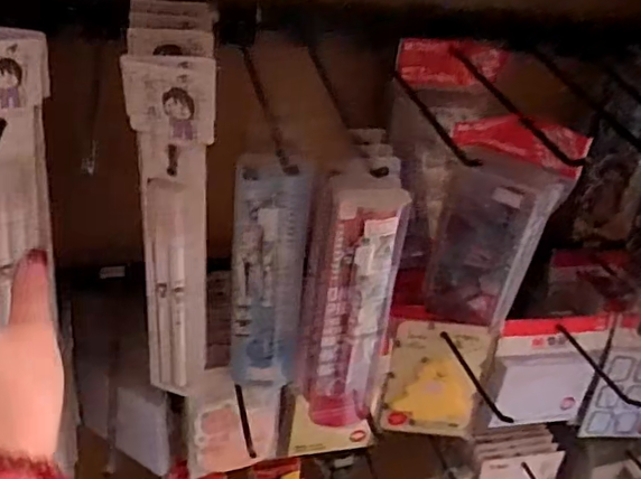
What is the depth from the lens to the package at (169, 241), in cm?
38.9
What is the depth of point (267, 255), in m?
0.433
